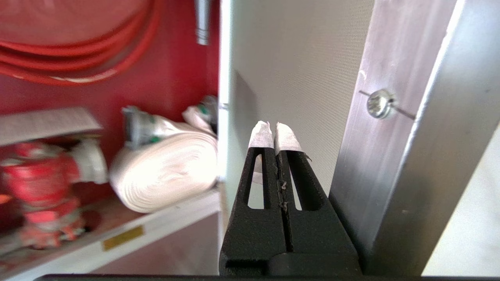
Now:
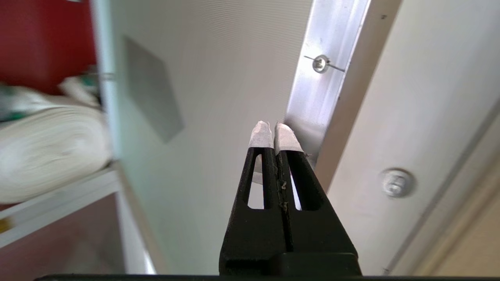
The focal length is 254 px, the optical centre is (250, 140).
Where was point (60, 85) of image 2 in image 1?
[183, 113]
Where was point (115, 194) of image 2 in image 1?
[217, 214]
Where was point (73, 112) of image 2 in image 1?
[194, 138]
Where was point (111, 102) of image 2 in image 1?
[223, 129]
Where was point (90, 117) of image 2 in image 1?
[206, 142]
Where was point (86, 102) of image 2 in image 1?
[203, 129]
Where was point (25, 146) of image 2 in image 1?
[158, 165]
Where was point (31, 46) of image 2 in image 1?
[168, 83]
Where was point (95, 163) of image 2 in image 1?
[205, 183]
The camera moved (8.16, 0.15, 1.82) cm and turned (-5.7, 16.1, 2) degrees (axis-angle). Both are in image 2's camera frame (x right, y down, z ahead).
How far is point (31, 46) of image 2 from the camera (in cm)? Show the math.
Match in image 1: (168, 83)
Lens distortion: small
Corrected for the turn = (168, 83) rotated by (5.7, -16.1, -2) degrees = (72, 50)
Shift in x = 72 − 31 = 41 px
Pixels from centre = 72 − 250 = -178 px
Depth = (focal length × move right − pixels from centre × move ahead) / shift = (254 × 8.16 − (-178) × 1.82) / 41 = (2072.64 − (-323.96)) / 41 = 2396.6 / 41 = 58.5 cm
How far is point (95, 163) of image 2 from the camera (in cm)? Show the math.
Match in image 1: (205, 183)
Lens distortion: small
Corrected for the turn = (205, 183) rotated by (5.7, -16.1, -2) degrees = (128, 163)
Shift in x = 128 − 95 = 33 px
Pixels from centre = 128 − 250 = -122 px
Depth = (focal length × move right − pixels from centre × move ahead) / shift = (254 × 8.16 − (-122) × 1.82) / 33 = (2072.64 − (-222.04)) / 33 = 2294.68 / 33 = 69.5 cm
